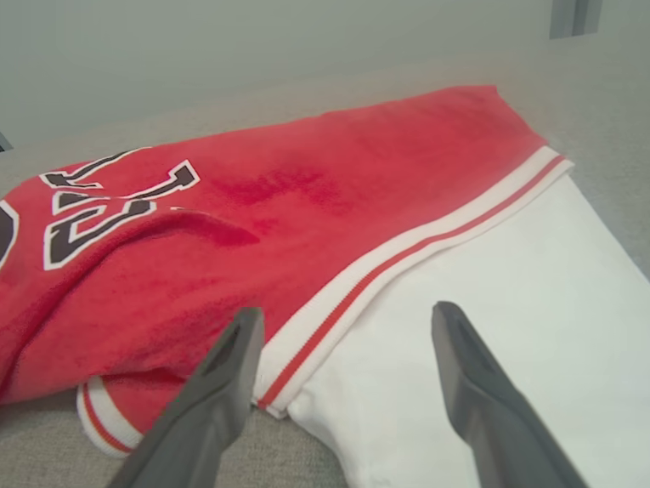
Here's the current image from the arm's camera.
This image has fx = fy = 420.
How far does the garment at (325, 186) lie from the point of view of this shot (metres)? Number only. 0.185
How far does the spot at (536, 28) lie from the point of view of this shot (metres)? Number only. 0.570
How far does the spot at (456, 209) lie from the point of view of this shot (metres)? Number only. 0.172
